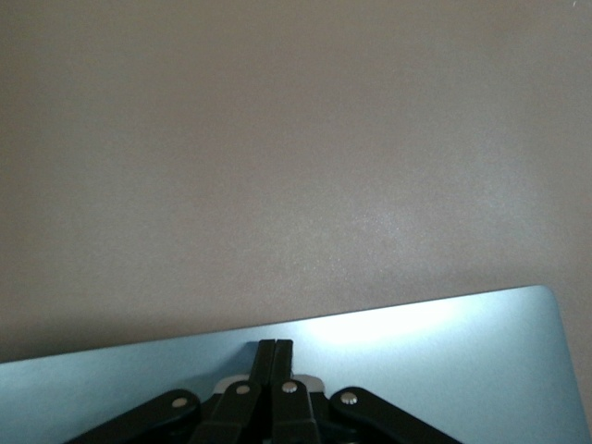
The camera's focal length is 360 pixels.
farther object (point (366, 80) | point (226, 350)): point (366, 80)
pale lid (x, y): (444, 361)
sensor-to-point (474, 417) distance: 7.3in
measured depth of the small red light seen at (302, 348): no small red light in this image
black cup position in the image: black cup not visible
